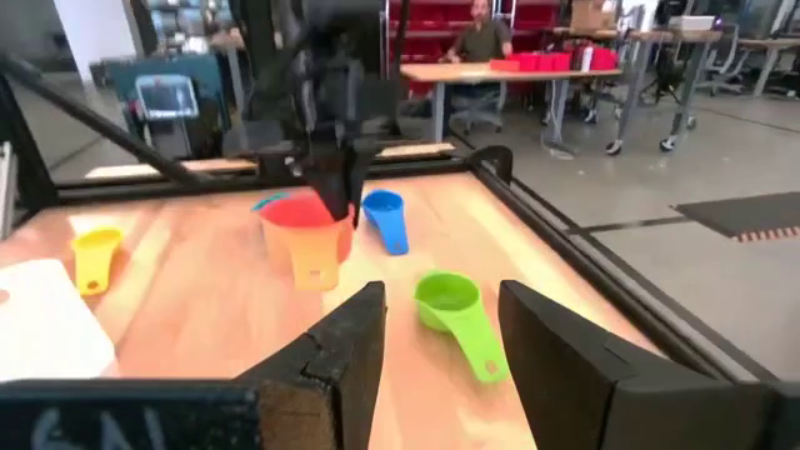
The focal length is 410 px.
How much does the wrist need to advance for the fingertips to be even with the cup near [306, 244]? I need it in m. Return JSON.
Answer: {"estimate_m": 0.189}
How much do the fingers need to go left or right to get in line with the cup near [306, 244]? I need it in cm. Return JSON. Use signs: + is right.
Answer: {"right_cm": -8.3}
